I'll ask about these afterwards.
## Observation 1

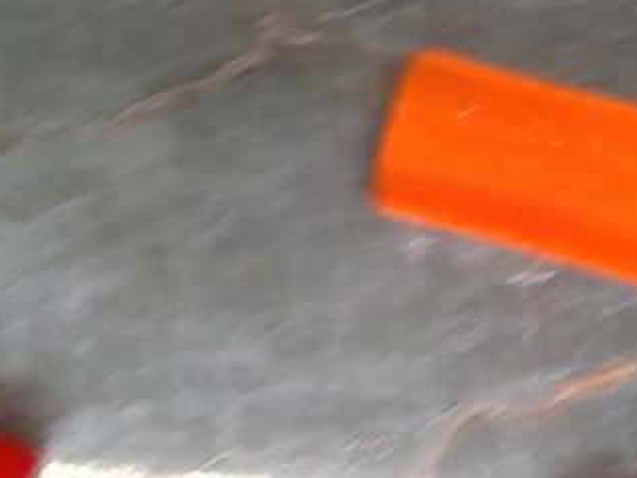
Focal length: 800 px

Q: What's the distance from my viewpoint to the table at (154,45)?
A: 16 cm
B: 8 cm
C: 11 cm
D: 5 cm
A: A
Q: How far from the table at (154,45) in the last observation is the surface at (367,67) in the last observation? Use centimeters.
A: 4 cm
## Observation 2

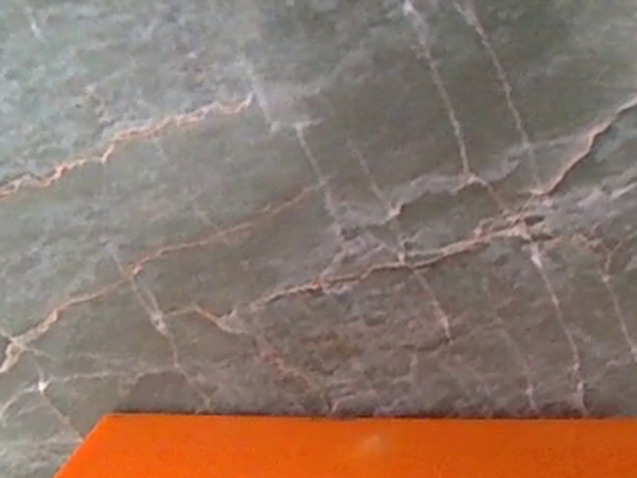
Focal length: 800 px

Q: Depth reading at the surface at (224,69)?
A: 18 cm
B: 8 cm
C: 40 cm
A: B
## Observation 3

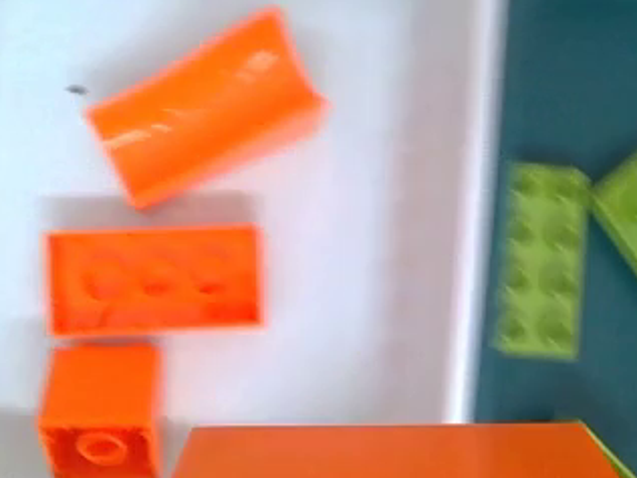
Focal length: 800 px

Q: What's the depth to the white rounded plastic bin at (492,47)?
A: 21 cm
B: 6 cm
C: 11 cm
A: A
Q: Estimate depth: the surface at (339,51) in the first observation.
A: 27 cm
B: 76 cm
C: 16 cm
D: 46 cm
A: C
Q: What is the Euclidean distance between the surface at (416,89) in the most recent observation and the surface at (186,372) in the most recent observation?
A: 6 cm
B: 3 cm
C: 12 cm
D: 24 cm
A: C
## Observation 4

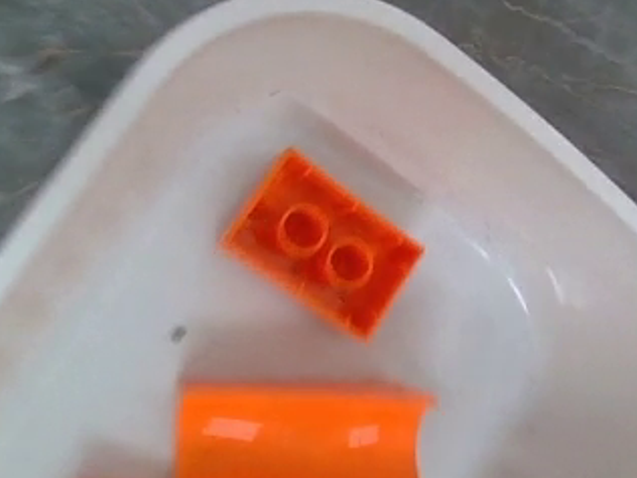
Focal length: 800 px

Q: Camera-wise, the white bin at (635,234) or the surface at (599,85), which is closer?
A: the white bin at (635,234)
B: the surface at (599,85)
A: A
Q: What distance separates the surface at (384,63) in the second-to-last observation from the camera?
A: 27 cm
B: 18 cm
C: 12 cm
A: A
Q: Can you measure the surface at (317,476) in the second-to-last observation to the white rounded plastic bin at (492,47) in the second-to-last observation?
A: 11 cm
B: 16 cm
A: B
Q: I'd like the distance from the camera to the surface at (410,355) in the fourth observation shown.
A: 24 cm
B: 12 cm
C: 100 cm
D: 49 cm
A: A
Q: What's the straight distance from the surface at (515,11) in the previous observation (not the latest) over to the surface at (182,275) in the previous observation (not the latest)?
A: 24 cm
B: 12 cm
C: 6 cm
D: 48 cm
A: B
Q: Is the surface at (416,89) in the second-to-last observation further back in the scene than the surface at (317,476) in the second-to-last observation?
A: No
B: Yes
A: B
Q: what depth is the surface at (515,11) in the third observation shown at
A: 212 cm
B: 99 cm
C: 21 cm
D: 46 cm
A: C
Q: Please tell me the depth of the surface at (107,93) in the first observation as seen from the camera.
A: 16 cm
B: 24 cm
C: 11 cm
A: A
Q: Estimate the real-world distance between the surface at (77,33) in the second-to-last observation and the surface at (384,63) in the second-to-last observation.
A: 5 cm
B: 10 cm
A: B
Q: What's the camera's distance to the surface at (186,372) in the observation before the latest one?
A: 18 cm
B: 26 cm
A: B
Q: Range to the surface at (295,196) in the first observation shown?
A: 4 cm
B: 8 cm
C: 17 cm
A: C
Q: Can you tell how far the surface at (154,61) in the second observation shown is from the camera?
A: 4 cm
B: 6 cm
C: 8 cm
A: C
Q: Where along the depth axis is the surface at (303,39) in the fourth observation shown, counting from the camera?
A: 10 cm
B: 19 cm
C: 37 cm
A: B
